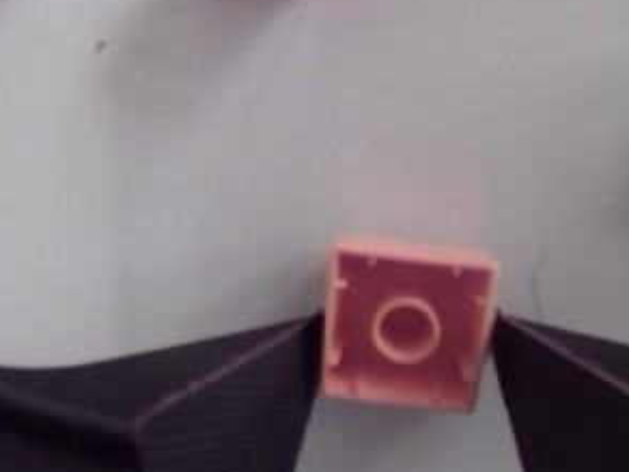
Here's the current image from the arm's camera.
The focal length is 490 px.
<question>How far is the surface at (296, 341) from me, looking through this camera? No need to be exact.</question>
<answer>~9cm</answer>
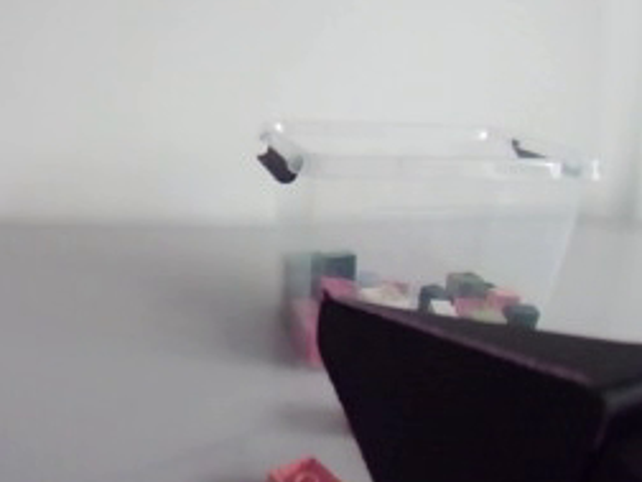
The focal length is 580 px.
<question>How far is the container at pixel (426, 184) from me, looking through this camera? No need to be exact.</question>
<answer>~41cm</answer>
